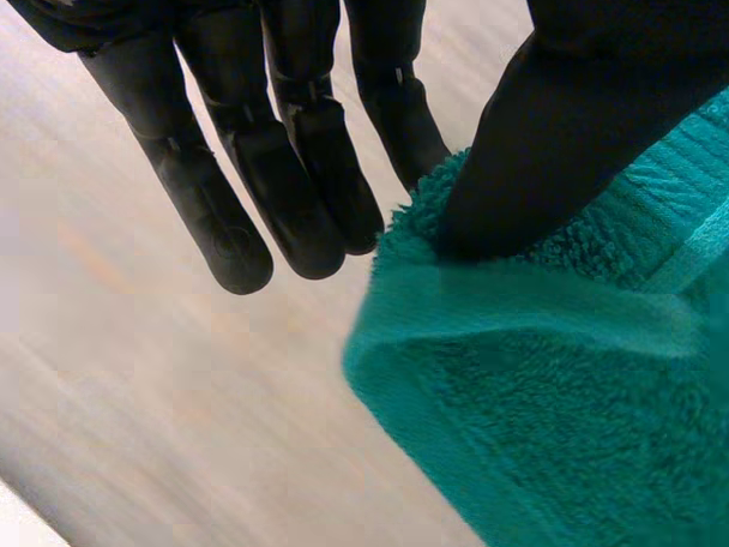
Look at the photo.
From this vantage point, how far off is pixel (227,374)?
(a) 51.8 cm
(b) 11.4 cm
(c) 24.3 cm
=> (a) 51.8 cm
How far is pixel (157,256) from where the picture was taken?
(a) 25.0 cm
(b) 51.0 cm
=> (b) 51.0 cm
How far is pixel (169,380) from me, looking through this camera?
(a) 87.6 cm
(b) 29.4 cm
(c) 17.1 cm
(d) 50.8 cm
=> (d) 50.8 cm
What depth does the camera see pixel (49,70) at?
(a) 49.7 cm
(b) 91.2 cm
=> (a) 49.7 cm
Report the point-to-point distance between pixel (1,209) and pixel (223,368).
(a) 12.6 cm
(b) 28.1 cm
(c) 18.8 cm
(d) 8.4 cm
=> (b) 28.1 cm
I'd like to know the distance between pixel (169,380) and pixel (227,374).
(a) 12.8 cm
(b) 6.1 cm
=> (b) 6.1 cm
